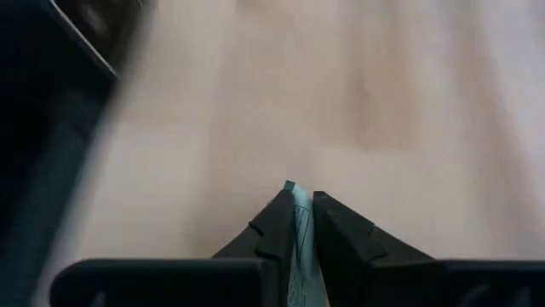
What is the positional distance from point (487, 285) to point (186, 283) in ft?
0.126

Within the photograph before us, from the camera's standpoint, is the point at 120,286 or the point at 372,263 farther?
the point at 372,263

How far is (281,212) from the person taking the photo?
0.083 meters

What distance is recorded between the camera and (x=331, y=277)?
0.081 metres

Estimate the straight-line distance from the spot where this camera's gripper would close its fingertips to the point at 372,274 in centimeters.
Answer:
5.6

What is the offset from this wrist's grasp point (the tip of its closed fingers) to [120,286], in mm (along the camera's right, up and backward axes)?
(-30, 1, 74)

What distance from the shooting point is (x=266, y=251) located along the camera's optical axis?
6.1 centimetres

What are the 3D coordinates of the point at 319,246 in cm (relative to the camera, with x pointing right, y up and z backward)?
(1.5, -3.1, -9.2)

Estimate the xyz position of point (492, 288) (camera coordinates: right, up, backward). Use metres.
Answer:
(0.028, -0.017, -0.035)

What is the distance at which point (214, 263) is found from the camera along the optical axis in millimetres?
35

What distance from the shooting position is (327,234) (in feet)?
0.272

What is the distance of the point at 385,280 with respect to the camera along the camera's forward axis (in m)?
0.050

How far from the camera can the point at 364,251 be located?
0.061 m

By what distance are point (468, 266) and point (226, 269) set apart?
31 millimetres

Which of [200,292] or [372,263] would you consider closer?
[200,292]

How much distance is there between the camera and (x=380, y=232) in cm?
7.0

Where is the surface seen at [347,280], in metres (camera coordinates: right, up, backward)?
(0.018, -0.031, -0.068)

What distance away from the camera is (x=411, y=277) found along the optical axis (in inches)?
1.63

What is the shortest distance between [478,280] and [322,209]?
0.055 m

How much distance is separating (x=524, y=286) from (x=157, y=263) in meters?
0.047

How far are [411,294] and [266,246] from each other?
0.103 ft

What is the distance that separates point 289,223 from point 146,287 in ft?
0.160
